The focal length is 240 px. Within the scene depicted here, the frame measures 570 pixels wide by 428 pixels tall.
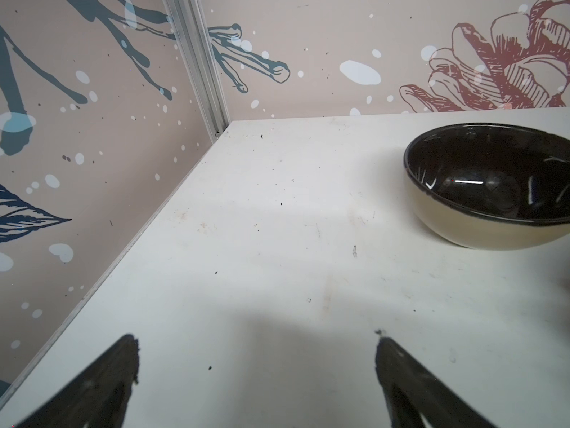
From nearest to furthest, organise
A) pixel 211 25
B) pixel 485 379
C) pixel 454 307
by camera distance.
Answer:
1. pixel 485 379
2. pixel 454 307
3. pixel 211 25

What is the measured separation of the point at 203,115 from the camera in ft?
1.537

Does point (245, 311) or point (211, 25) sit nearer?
point (245, 311)

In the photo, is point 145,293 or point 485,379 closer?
point 485,379

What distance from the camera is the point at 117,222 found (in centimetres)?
31.7

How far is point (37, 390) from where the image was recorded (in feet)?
0.559

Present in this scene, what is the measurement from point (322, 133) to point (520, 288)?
0.270 meters

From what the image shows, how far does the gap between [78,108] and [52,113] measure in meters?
0.028

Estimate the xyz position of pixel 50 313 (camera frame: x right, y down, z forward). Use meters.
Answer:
(-0.265, 0.106, 0.248)

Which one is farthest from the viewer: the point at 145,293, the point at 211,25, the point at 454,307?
the point at 211,25

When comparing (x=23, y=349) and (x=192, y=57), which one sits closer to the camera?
(x=23, y=349)

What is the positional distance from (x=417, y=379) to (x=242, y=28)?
468 millimetres

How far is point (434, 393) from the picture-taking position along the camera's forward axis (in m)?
0.075

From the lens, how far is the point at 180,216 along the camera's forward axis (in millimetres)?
287

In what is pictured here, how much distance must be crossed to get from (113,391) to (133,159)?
332 millimetres

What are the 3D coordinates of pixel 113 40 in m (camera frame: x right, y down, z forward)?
(-0.221, -0.209, 0.286)

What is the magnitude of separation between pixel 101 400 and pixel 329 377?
134 mm

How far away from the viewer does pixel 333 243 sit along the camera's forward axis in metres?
0.232

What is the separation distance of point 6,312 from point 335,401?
1.020 feet

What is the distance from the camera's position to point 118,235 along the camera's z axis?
1.048 ft

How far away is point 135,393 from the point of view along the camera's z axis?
164 millimetres

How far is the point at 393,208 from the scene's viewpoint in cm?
25.1

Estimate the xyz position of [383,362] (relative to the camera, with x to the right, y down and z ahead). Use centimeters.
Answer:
(3.7, 5.3, 9.8)
